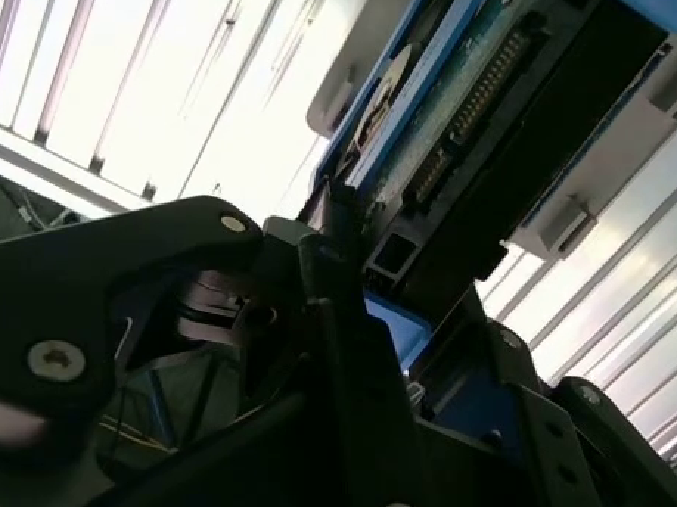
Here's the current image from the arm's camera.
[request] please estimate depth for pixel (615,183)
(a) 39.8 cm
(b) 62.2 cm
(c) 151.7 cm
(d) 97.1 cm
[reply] a
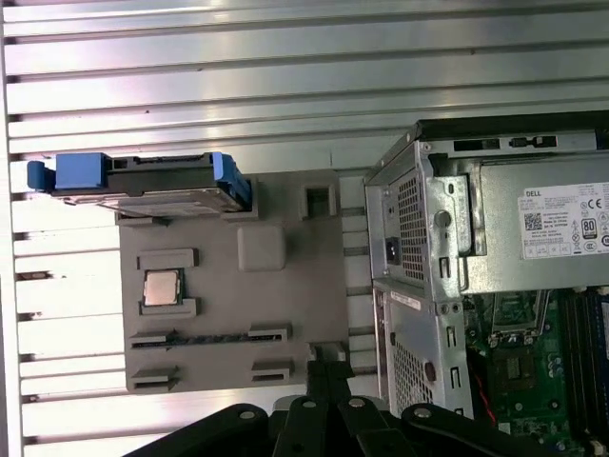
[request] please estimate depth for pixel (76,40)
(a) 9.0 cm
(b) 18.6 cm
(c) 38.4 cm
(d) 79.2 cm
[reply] c
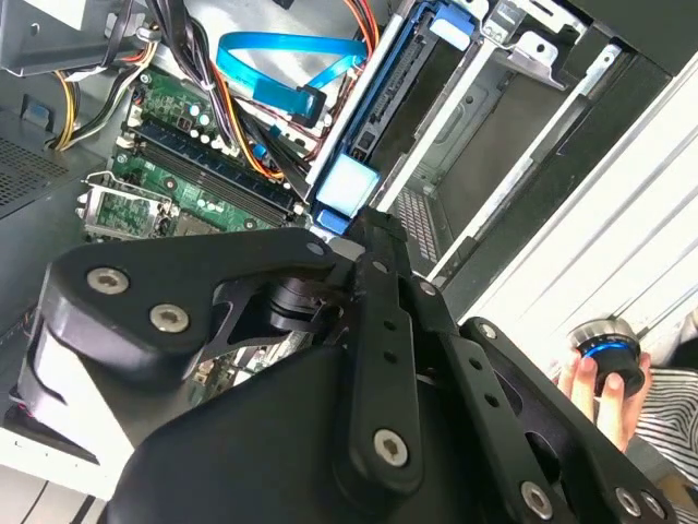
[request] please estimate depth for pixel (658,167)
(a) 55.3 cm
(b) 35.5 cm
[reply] b
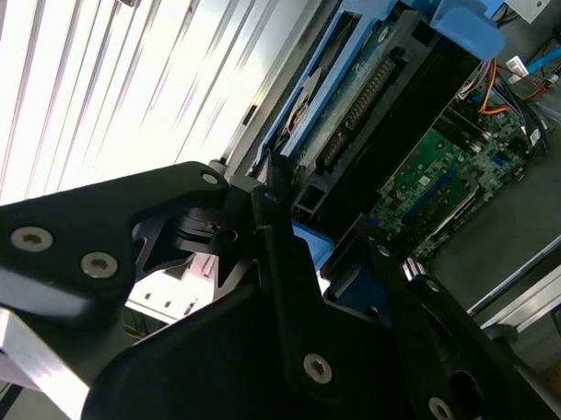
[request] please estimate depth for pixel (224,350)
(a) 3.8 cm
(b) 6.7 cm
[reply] b
